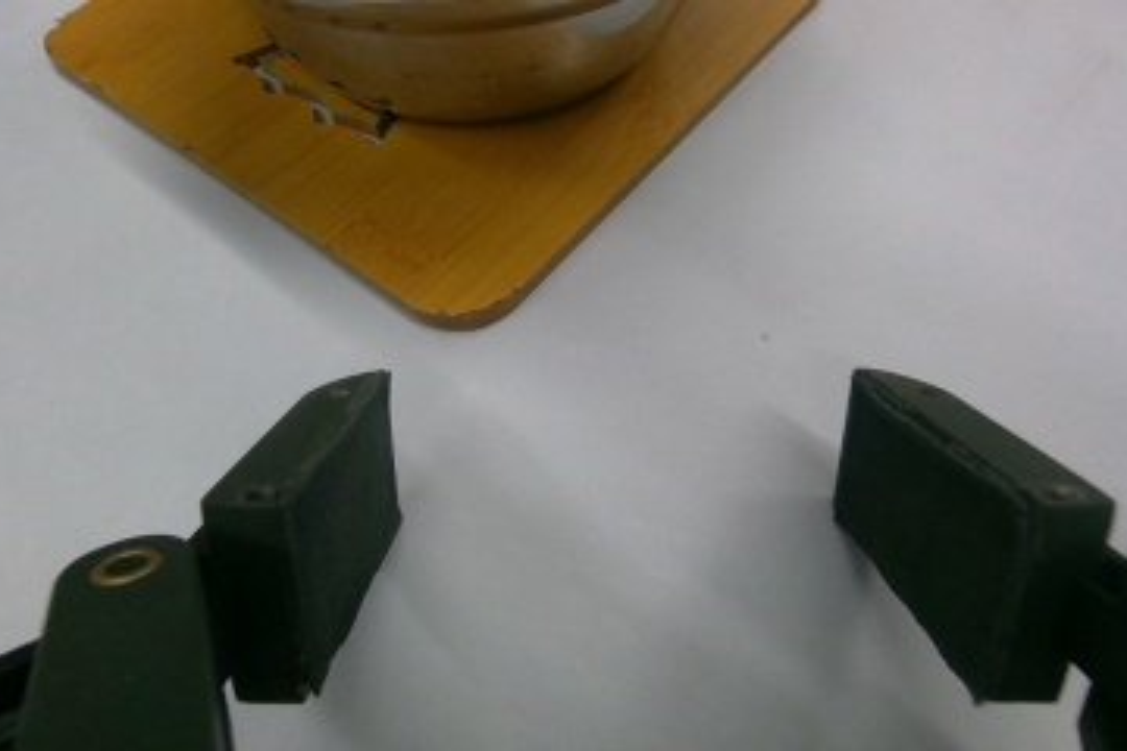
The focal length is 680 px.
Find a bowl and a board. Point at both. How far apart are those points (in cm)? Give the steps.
Bowl: at (464, 54), depth ≈ 12.0 cm
Board: at (449, 201), depth ≈ 13.2 cm
Difference across the image ≈ 2.4 cm
Depth difference = 13.2 - 12.0 = 1.2 cm
Total distance = √(difference across the image² + depth difference²) = √(2.4² + 1.2²) = 2.7 cm
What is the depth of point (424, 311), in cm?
11.9
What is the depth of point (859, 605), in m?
0.098
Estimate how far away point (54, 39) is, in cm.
15.9
